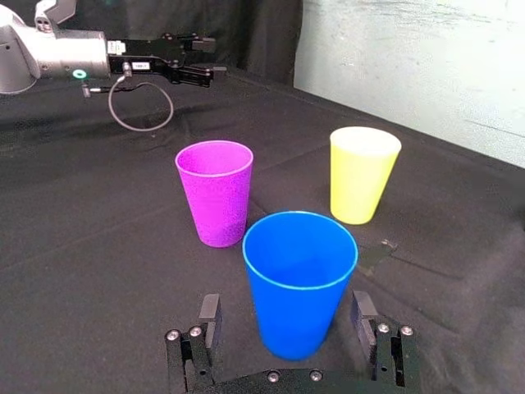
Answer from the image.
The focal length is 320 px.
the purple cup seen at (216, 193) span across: 55mm
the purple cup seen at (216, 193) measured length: 96mm
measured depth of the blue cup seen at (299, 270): 230mm
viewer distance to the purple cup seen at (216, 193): 252mm
